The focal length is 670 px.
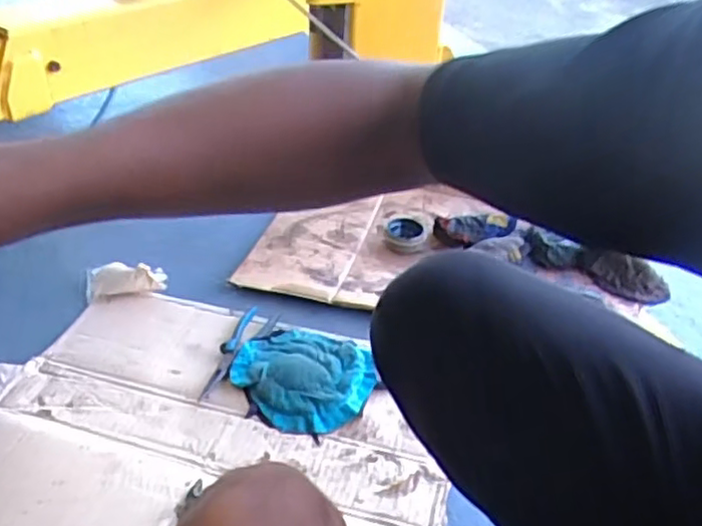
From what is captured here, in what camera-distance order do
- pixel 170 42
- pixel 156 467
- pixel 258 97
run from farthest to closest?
pixel 170 42
pixel 156 467
pixel 258 97

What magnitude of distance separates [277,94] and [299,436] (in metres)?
0.552

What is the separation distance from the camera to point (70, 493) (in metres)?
0.775

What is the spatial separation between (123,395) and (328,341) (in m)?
0.292

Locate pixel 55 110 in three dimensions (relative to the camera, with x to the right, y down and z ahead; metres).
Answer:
(-0.368, -0.189, 0.839)

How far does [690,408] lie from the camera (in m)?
0.474

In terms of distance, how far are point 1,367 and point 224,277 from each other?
1.174 feet

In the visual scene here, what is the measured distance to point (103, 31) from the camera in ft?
3.401

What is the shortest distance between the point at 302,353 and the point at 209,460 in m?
0.200

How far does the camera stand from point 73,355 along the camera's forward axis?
94.0 centimetres

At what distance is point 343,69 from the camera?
403 millimetres

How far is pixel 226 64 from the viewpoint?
1.043m

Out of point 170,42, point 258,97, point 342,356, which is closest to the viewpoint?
point 258,97

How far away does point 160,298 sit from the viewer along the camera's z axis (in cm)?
107.4

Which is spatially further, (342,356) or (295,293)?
(295,293)

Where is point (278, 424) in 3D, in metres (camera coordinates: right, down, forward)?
(-0.092, 0.204, 0.854)

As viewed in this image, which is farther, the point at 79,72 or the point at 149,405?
the point at 79,72

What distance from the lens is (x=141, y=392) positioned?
0.892m

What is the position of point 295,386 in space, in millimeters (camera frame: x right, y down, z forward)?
(-73, 163, 885)

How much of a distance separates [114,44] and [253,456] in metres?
0.697

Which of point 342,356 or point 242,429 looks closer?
point 242,429

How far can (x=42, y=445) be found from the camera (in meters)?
0.815

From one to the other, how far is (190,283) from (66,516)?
1.381ft
